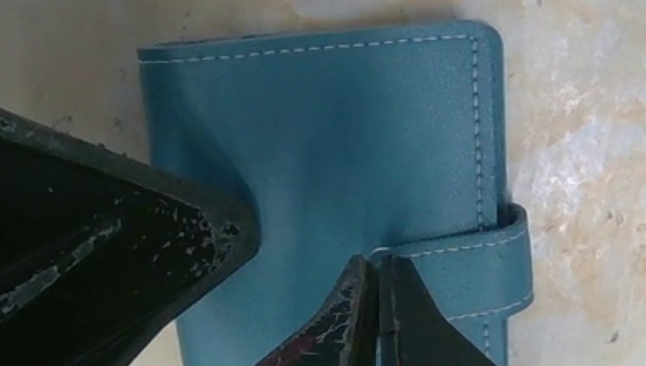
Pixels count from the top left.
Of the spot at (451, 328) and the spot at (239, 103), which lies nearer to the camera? the spot at (451, 328)
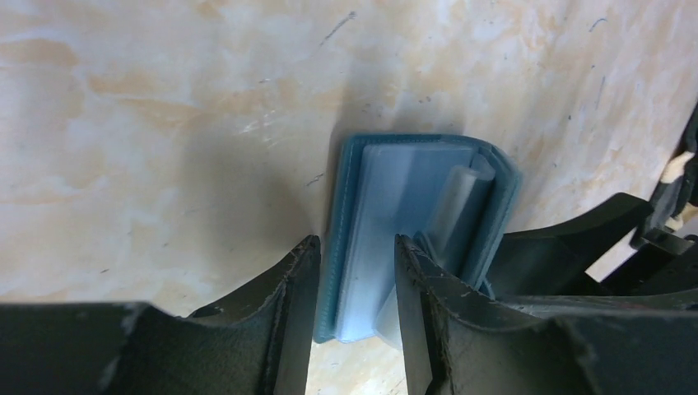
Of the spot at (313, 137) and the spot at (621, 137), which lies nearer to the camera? the spot at (313, 137)
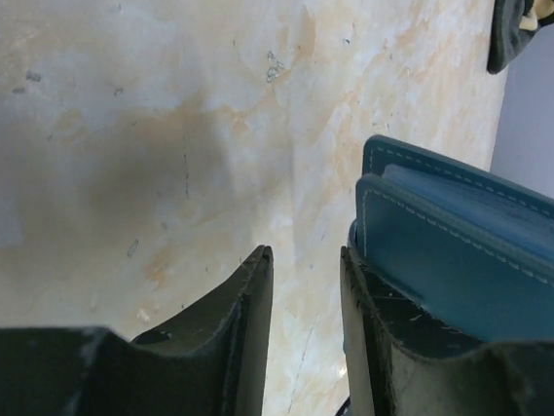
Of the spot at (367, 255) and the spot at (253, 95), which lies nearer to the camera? the spot at (367, 255)
